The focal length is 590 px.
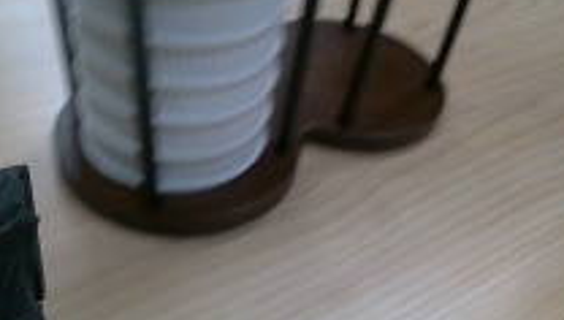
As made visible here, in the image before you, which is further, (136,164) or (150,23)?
(136,164)

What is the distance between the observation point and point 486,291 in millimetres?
230

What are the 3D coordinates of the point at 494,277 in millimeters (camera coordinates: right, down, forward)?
(85, 47, 236)

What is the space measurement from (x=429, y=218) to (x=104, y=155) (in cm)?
13.9

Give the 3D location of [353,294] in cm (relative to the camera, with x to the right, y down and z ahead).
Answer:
(2.7, 5.1, 22.0)

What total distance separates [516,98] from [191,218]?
0.696 feet

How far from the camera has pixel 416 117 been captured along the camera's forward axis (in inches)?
11.47

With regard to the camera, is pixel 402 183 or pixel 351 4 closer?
pixel 402 183

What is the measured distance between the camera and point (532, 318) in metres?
0.224

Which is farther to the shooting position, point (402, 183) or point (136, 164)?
point (402, 183)

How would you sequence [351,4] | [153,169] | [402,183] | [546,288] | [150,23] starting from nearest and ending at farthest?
[150,23] < [153,169] < [546,288] < [402,183] < [351,4]

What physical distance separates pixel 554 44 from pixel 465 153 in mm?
155

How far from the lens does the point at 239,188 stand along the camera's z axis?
0.782 feet

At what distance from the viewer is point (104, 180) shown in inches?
9.04

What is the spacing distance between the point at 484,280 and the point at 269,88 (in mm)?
114

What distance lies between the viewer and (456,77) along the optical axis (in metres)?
0.348

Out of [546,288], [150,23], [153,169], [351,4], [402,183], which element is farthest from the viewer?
[351,4]

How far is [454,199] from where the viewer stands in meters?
0.268

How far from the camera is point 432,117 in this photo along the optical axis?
0.294m

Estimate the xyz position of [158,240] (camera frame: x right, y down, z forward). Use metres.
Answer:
(-0.048, 0.031, 0.226)

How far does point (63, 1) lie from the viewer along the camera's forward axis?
0.738ft

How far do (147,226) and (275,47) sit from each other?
83 millimetres

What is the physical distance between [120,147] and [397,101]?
0.145 metres
